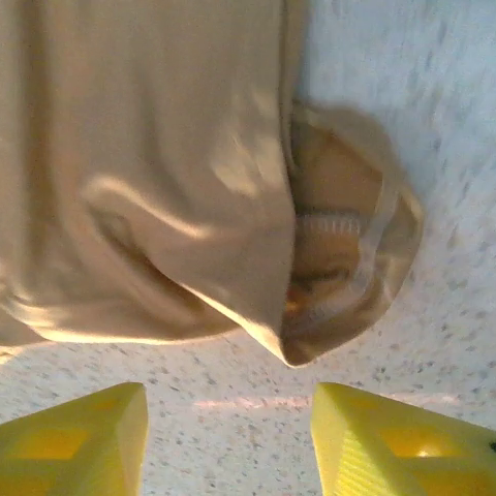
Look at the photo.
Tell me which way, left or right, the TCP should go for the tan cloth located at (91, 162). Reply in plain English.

To line up with the tan cloth located at (91, 162), the gripper must shift left.

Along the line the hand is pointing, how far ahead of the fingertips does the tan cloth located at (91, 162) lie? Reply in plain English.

Along where the gripper points, the separation between its tips and the tan cloth located at (91, 162) is 4.4 inches.

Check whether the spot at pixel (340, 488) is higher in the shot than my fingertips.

No.

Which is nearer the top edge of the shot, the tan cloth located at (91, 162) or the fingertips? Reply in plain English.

The tan cloth located at (91, 162) is closer to the top edge than the fingertips.

